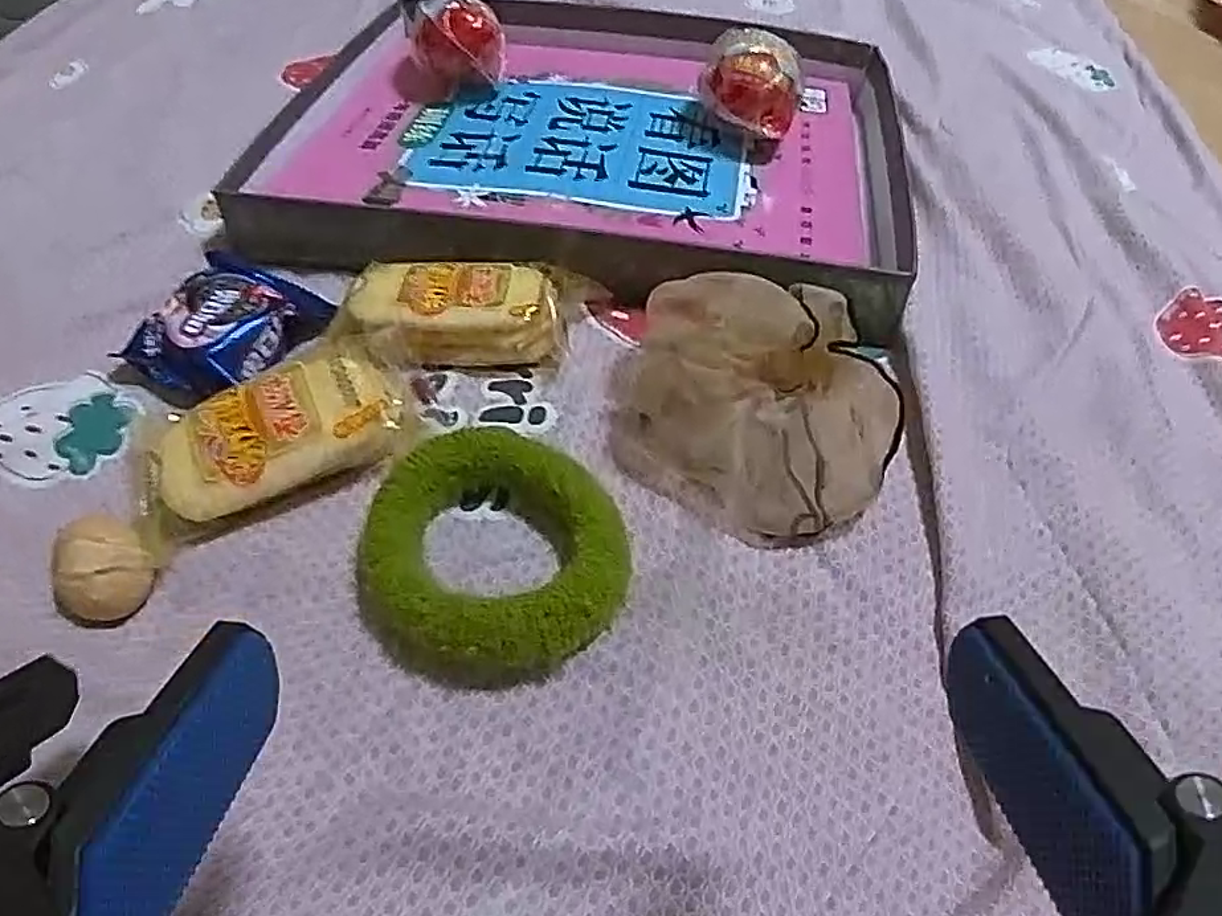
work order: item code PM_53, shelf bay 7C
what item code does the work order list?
PM_53
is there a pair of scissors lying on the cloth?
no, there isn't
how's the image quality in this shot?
it's a bit soft and grainy, but the main objects are easy to make out.
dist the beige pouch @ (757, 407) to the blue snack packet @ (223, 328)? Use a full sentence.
The direct distance between the beige pouch @ (757, 407) and the blue snack packet @ (223, 328) works out to 19.2 centimeters.
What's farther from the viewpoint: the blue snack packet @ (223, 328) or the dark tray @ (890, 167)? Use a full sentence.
Between the dark tray @ (890, 167) and the blue snack packet @ (223, 328), the one that lies farther from the camera is the dark tray.
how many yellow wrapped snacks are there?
two
